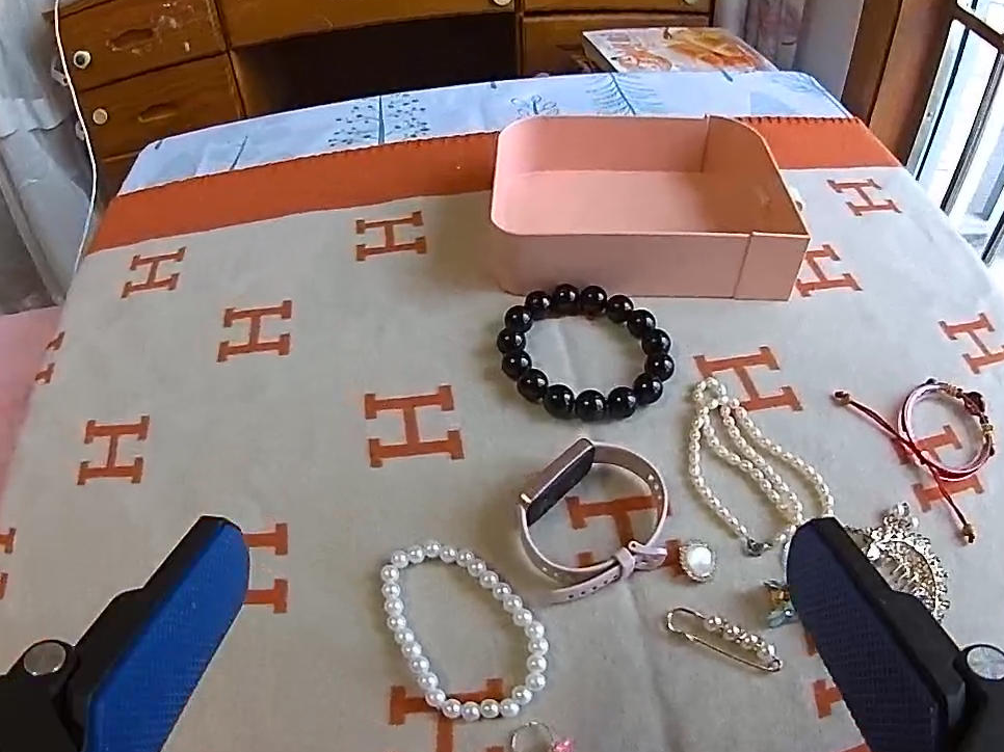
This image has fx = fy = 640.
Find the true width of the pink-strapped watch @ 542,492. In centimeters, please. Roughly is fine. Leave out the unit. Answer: 7
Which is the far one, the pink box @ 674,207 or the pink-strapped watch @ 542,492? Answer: pink box
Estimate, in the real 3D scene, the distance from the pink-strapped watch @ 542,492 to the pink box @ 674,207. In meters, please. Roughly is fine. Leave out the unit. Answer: 0.24
